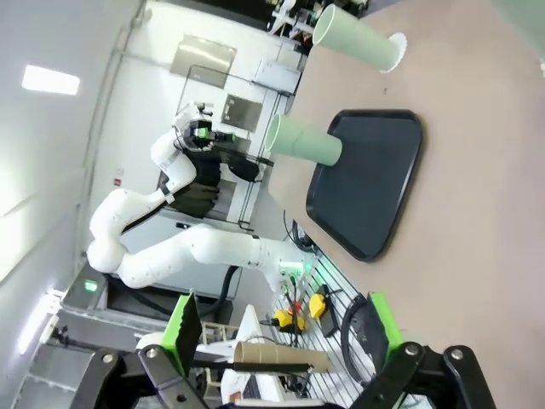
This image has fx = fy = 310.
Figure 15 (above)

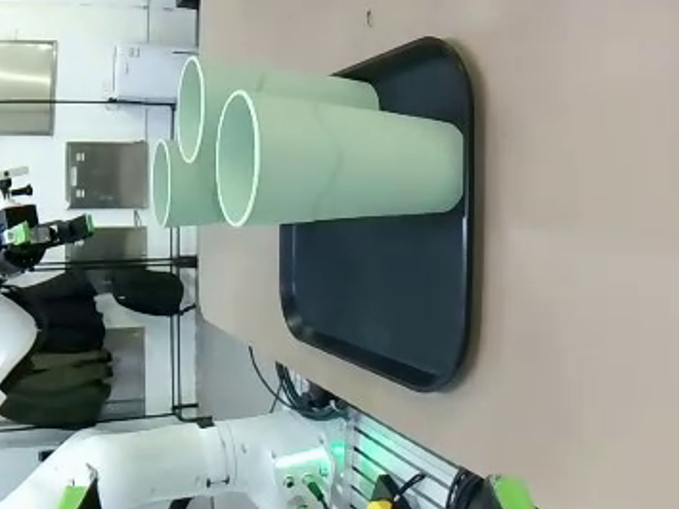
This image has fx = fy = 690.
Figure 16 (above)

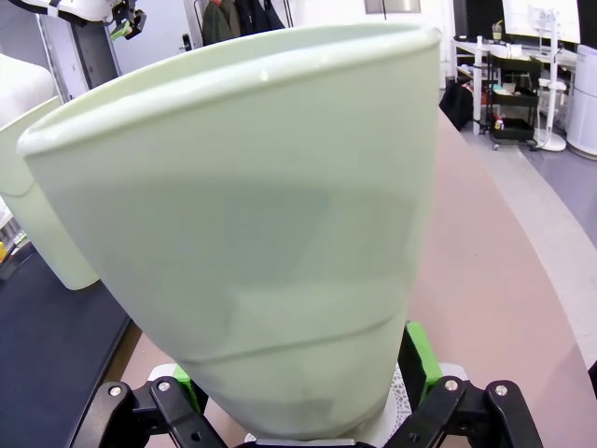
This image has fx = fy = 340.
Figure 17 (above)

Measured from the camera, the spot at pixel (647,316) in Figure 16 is 1 foot away.
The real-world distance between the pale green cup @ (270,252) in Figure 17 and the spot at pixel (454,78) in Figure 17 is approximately 11 feet.
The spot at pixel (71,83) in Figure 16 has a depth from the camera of 14 feet.
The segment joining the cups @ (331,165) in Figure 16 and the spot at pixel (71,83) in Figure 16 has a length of 14 feet.
